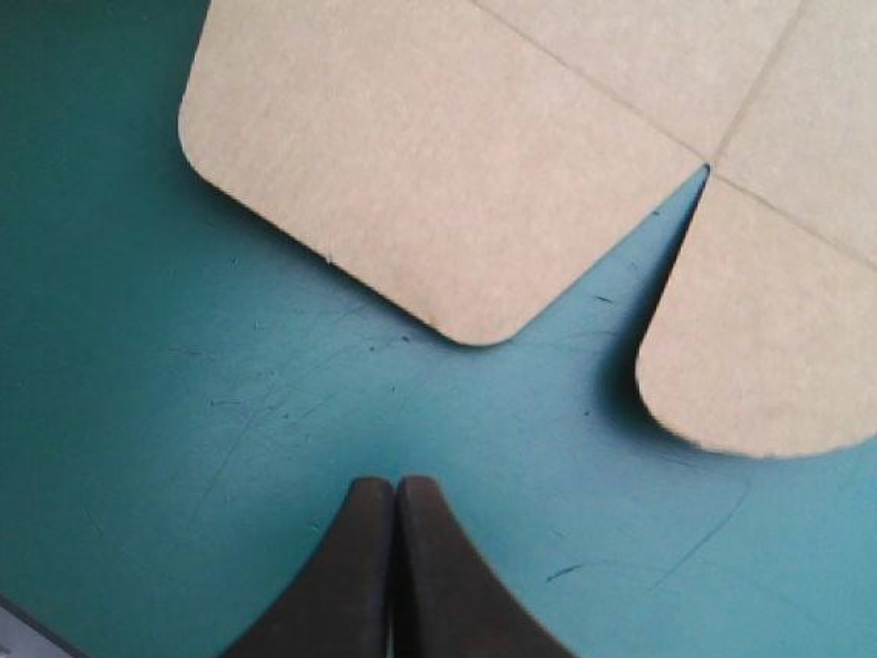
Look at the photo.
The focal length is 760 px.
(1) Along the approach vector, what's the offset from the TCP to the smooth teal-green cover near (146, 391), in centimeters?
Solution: 12.2
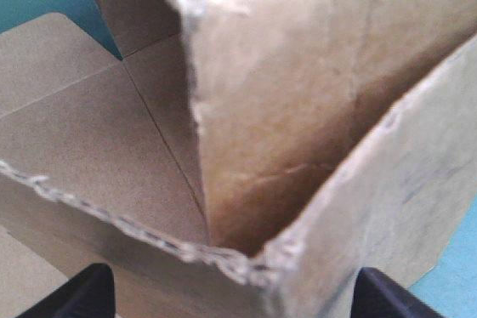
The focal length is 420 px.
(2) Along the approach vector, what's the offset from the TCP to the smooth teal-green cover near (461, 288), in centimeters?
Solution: 9.0
